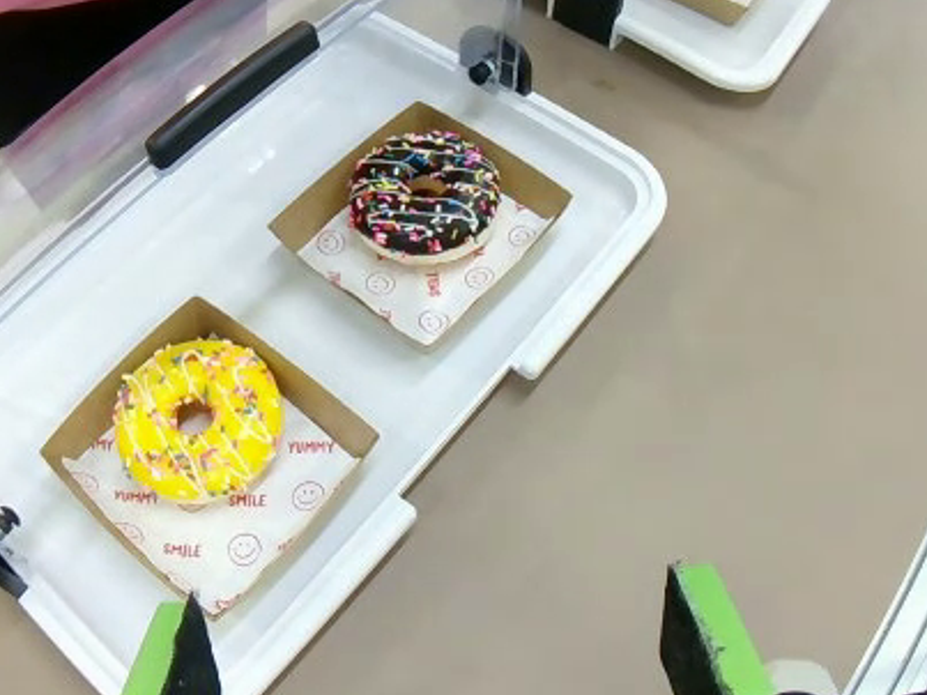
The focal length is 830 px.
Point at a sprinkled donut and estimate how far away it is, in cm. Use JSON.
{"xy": [426, 189], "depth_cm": 49.6}
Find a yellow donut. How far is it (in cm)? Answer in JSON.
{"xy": [217, 378], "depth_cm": 44.3}
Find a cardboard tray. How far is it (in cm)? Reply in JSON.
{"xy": [196, 321], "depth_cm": 47.1}
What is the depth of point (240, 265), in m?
0.52
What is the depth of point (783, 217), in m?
0.54
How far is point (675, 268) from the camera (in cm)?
52.1
